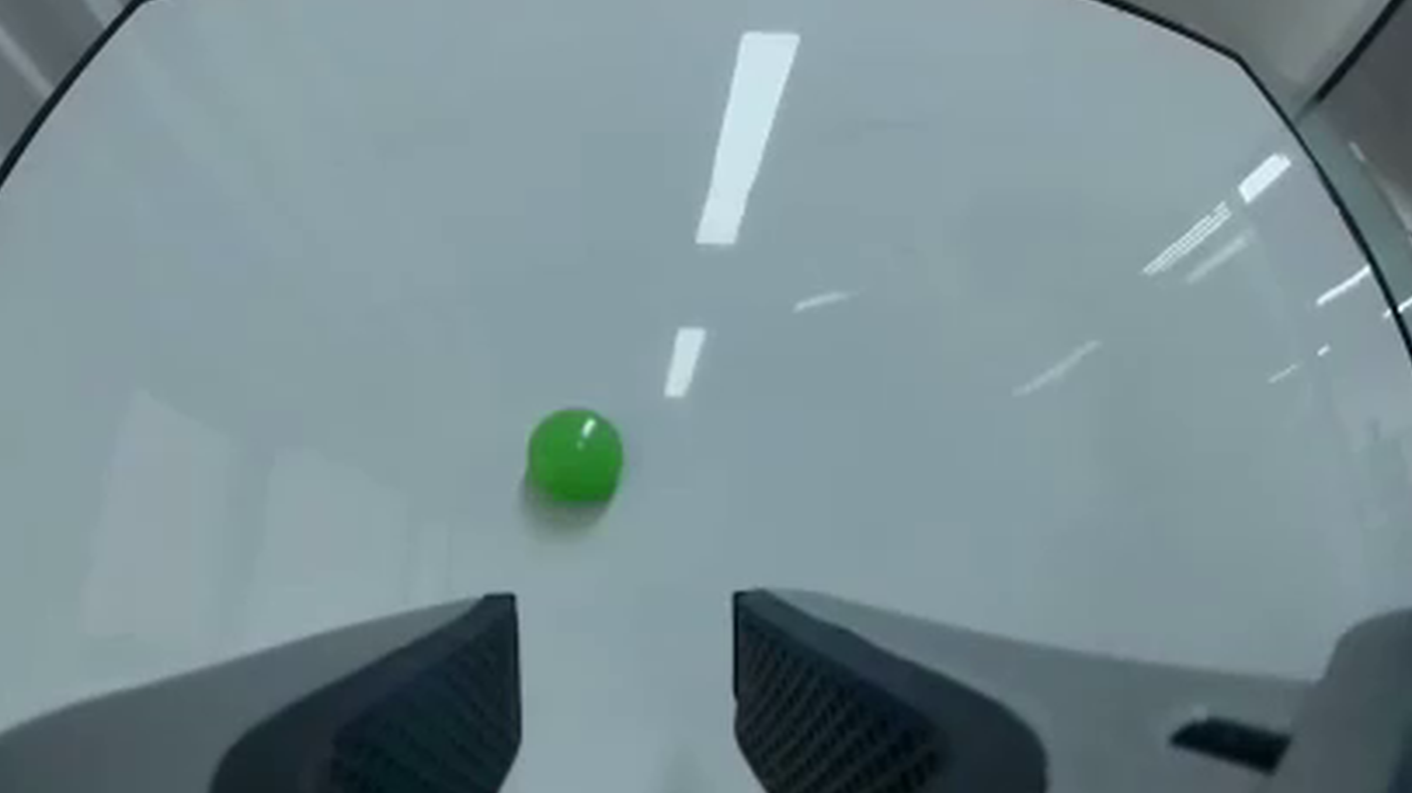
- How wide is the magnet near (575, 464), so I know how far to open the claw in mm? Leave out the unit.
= 29
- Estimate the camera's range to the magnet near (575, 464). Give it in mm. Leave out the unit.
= 164
